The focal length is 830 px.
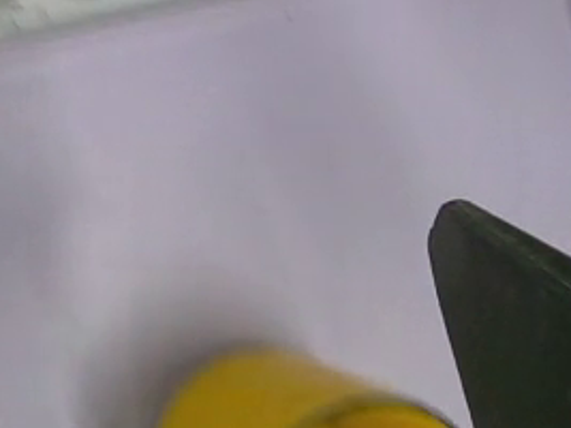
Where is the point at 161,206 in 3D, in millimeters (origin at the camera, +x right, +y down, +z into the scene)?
(-46, -3, 305)

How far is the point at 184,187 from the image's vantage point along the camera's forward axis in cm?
30.9

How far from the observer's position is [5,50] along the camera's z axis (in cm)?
27.7

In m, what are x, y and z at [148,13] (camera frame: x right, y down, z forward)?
(-0.051, -0.074, 0.300)

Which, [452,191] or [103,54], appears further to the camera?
[452,191]

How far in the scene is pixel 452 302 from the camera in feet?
0.48

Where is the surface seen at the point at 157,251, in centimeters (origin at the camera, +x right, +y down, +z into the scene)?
(-4.7, 1.3, 30.5)

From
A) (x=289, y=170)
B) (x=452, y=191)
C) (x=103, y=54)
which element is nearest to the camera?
(x=103, y=54)

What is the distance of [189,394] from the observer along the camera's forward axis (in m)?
0.30

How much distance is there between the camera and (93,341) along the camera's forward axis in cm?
29.7

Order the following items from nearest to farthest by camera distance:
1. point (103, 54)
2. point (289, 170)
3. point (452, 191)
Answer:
1. point (103, 54)
2. point (289, 170)
3. point (452, 191)

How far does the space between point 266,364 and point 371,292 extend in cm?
6.5

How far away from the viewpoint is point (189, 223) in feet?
1.02

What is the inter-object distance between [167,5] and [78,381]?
14.0 centimetres

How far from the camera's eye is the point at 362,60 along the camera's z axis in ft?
1.11

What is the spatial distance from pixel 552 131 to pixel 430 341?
0.362ft

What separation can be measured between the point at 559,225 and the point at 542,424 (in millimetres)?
292

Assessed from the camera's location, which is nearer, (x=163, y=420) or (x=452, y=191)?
(x=163, y=420)

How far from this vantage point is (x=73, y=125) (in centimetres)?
28.8

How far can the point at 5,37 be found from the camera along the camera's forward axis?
0.28 meters

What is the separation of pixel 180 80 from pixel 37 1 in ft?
0.20

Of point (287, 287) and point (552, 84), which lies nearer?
point (287, 287)

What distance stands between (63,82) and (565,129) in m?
0.23
